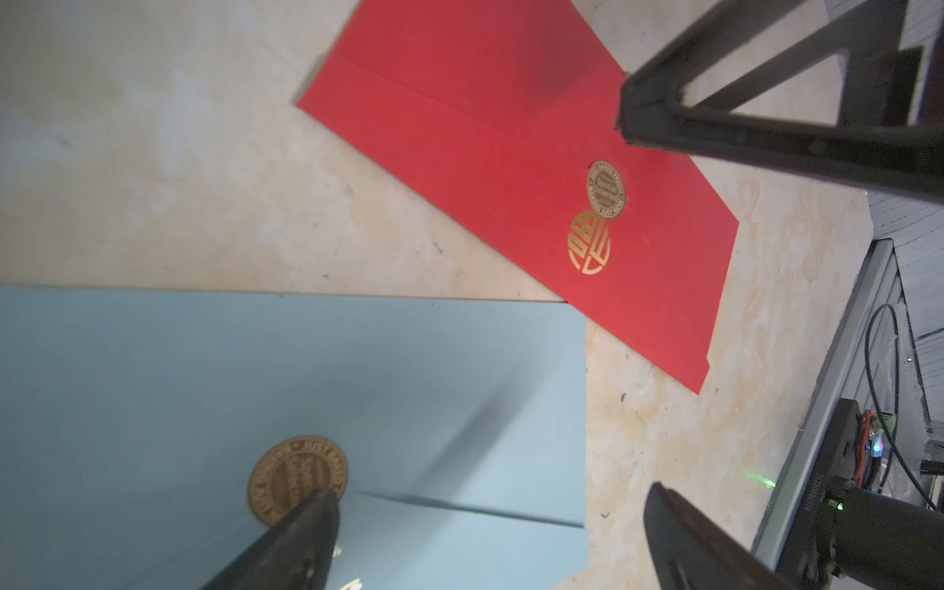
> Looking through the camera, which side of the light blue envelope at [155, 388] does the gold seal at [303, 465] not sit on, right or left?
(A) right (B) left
B
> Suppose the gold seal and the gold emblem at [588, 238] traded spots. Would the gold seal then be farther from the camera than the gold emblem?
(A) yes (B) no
A
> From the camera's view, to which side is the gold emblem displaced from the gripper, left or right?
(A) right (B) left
A
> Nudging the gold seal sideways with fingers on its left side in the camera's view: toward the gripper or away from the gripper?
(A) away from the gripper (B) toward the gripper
B
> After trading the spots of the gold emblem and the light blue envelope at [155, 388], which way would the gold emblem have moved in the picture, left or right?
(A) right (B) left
B
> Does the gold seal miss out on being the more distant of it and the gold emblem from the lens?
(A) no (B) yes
B
